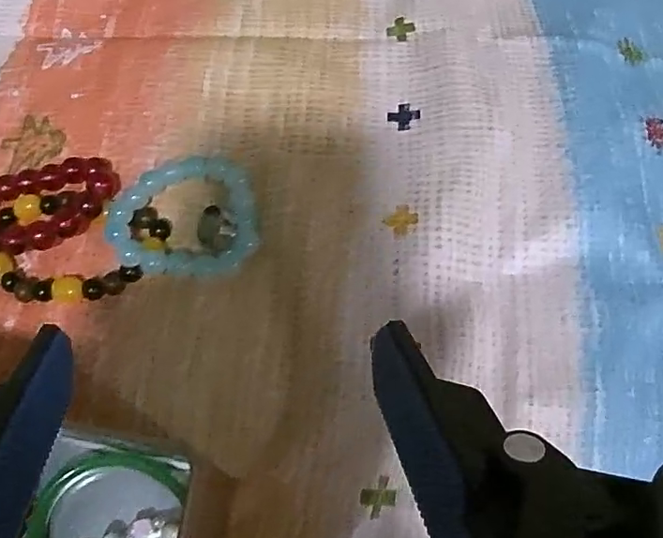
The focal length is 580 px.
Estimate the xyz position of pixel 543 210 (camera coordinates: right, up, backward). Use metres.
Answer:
(0.096, 0.024, -0.248)

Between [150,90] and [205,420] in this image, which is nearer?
[205,420]

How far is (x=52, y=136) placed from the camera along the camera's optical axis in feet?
0.88

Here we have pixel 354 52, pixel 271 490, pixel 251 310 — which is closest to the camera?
pixel 271 490

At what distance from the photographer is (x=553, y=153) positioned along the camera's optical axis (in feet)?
0.85

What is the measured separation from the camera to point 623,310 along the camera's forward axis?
230 millimetres

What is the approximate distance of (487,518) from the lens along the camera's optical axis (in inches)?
2.99

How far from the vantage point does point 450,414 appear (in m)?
0.09

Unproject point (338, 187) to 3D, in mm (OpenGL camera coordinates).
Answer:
(3, 36, -256)

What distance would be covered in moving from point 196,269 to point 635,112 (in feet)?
0.77

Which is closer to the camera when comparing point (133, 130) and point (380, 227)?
point (380, 227)

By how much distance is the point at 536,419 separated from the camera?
21.2 cm

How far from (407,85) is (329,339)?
0.442ft

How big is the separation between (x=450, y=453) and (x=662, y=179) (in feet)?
0.78

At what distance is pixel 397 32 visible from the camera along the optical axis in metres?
0.29

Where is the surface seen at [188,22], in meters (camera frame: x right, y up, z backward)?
(-0.078, 0.138, -0.296)

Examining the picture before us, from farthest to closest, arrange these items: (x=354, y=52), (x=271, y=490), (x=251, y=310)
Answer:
(x=354, y=52)
(x=251, y=310)
(x=271, y=490)

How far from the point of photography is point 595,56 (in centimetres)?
27.9

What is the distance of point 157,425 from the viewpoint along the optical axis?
0.704 ft

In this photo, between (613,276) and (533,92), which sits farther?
(533,92)

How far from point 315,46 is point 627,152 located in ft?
0.56

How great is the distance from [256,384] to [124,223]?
9.5cm
